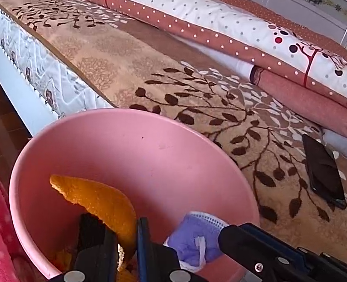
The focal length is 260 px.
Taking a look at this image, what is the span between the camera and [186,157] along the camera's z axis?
12.35 inches

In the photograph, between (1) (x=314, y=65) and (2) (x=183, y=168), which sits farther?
(1) (x=314, y=65)

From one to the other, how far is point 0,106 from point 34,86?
469 millimetres

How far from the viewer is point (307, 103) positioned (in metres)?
0.459

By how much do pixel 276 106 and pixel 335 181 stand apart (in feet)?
0.644

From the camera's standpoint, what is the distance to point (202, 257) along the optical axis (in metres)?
0.164

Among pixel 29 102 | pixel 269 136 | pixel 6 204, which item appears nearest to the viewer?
pixel 6 204

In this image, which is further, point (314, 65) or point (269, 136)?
point (314, 65)

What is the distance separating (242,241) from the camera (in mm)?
144

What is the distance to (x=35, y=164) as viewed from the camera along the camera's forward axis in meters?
0.204

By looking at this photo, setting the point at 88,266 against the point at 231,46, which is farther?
the point at 231,46

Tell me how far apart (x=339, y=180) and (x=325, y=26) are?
2.247m

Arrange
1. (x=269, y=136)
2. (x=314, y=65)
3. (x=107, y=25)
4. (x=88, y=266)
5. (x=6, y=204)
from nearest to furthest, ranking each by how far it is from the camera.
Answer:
(x=88, y=266)
(x=6, y=204)
(x=269, y=136)
(x=314, y=65)
(x=107, y=25)

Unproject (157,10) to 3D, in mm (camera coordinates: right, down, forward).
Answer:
(-29, -330, 607)

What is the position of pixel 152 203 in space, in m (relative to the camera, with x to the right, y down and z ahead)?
(-0.028, 0.085, 0.352)

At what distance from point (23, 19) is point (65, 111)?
13.00 inches

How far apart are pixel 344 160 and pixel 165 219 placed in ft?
1.166

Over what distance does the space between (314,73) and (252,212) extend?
323 millimetres

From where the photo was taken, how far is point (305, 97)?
45.8 cm

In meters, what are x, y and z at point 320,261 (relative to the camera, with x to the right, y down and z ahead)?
(0.099, 0.073, 0.138)

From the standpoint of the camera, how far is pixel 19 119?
938 mm

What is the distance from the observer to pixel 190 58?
539 millimetres

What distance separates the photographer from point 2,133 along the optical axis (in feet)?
2.825
